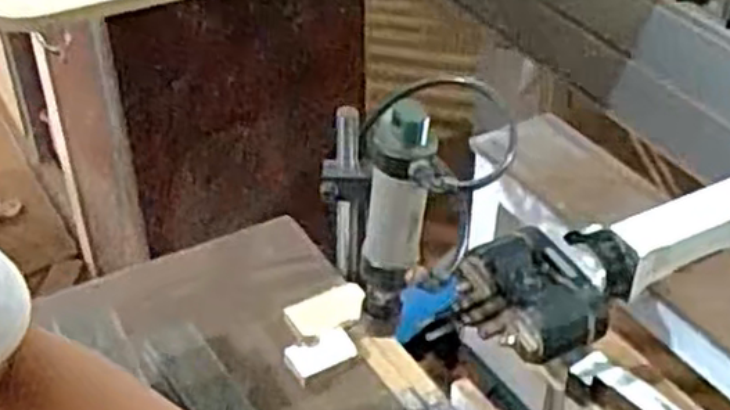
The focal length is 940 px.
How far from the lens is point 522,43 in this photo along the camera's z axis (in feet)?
6.558

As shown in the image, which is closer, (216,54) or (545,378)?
(545,378)

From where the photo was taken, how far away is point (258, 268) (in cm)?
100.0

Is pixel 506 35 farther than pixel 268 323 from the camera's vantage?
Yes

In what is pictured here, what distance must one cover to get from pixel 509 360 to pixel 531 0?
91.0 cm

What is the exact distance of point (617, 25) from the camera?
67.89 inches

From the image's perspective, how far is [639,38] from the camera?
5.501 feet

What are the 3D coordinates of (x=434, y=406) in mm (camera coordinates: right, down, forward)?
(62, 180, 837)

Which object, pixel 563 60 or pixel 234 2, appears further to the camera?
pixel 563 60

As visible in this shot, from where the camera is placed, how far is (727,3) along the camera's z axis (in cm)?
152.3

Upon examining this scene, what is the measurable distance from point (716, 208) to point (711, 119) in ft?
1.998

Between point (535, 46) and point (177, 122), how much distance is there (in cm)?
76.5

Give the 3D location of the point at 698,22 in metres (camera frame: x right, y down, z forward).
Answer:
(0.558, -0.305, 1.557)

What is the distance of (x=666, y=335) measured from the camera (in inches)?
40.84

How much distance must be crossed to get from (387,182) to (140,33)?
3.350 feet

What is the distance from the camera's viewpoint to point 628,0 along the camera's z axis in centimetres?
167.3

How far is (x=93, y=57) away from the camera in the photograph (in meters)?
1.718

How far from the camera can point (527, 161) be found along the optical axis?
1201 millimetres

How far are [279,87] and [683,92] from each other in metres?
0.709

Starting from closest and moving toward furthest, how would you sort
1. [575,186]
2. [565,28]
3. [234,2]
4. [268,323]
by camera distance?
[268,323] → [575,186] → [234,2] → [565,28]

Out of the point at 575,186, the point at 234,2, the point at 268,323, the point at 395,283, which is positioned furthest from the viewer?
the point at 234,2

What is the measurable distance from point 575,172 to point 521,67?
895 mm

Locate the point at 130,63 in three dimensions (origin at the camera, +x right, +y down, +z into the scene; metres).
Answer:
(-0.418, -0.254, 1.695)
